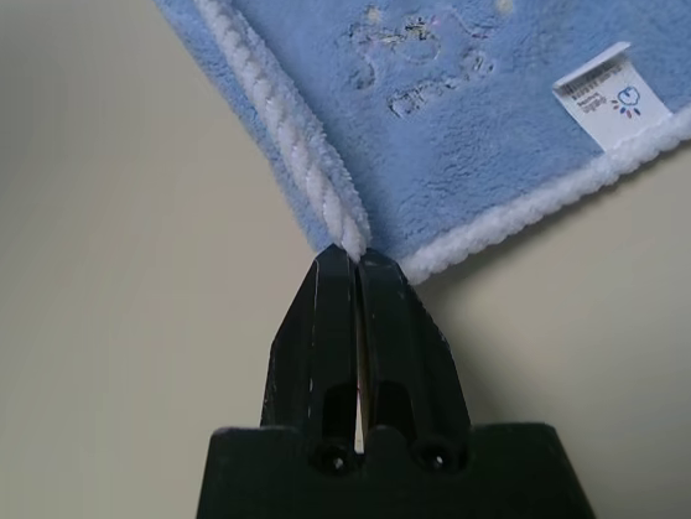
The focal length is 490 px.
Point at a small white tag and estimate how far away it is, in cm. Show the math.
Pixel: (606, 94)
Edges: (587, 62), (632, 137)
Apparent size = sqrt((632 - 587)^2 + (137 - 62)^2) = 87 px
Physical size: about 2.6 cm
Depth = focal length * physical size / apparent size = 490 * 2.6 / 87 = 14.6 cm
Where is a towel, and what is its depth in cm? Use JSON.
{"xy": [388, 60], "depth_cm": 16.1}
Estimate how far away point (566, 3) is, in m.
0.153
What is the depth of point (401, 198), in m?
0.144
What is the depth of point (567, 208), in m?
0.146
